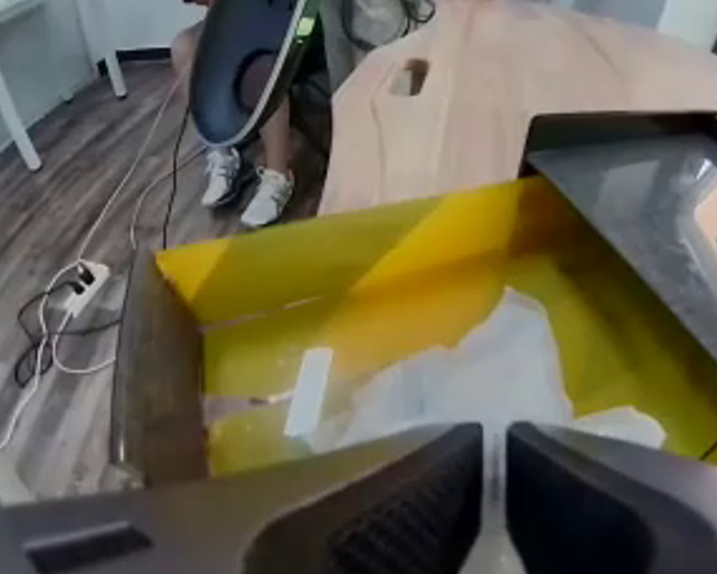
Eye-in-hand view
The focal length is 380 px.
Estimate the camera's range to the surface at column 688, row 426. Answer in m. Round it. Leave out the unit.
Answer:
0.12
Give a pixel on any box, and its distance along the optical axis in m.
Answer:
column 267, row 280, 0.17 m
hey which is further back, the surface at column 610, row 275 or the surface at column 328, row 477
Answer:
surface at column 610, row 275
